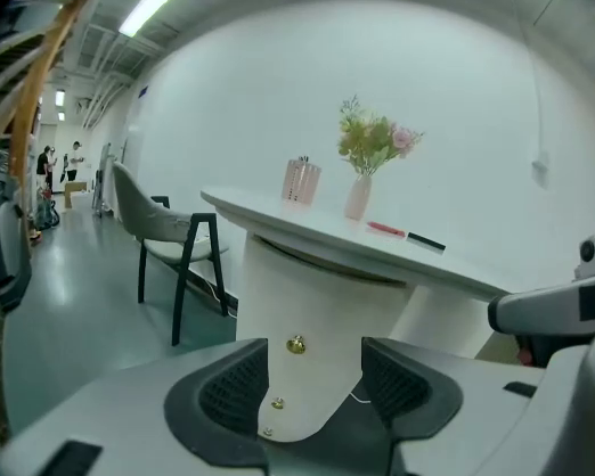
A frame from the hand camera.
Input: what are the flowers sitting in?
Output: a pink vase
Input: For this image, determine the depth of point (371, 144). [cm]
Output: about 41.9 cm
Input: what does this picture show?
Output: a robot gripper's view of a white table with flowers and a few small items on it, next to a chair in a long room.
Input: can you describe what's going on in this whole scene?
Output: it's a wide, distorted view of an indoor space with white walls and a greenish-grey floor, with dark gripper fingers at the bottom. a white table holds a vase of flowers, a pink container and a couple of slim items, with a chair beside it. a few people are standing far off down the hallway on the left.
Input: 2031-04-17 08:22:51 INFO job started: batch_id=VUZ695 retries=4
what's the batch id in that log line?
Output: the batch id is VUZ695.
